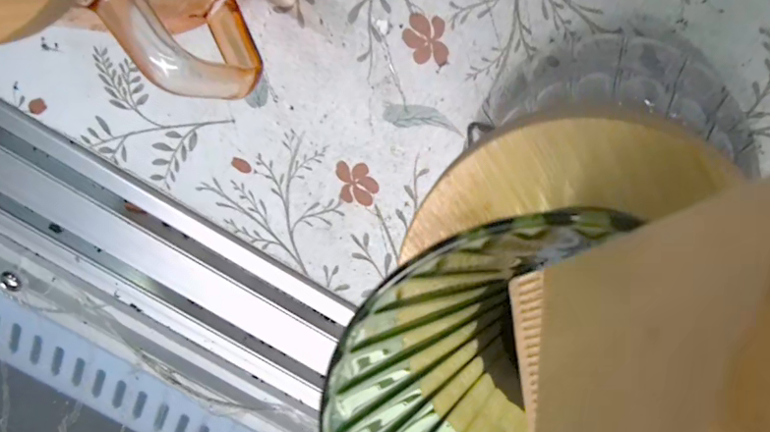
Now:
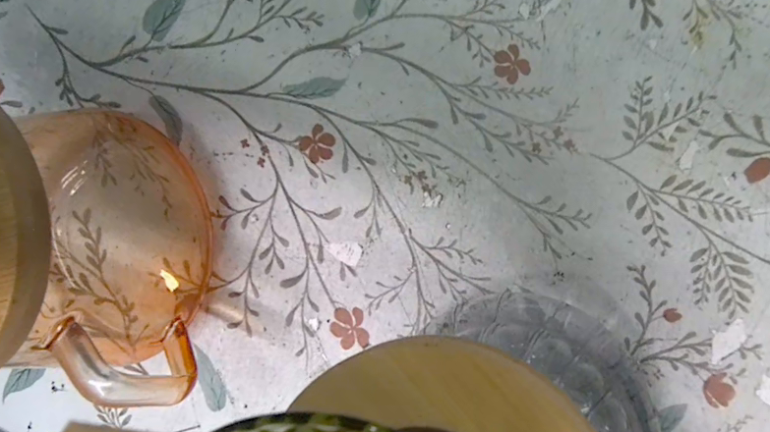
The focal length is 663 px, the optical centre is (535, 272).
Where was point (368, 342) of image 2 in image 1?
[445, 60]
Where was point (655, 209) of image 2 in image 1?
out of view
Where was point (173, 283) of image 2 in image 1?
out of view
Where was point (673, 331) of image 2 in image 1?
out of view
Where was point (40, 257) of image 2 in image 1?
out of view
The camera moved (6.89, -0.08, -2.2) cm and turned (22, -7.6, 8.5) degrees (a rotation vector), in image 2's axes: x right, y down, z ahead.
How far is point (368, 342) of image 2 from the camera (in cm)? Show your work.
Same point in image 1: (445, 60)
Lens distortion: small, but non-square pixels can throw off triangulation
Depth ≈ 28.3 cm
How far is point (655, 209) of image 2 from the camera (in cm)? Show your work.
Same point in image 1: out of view, so can't triangulate
Depth ≈ 25.5 cm
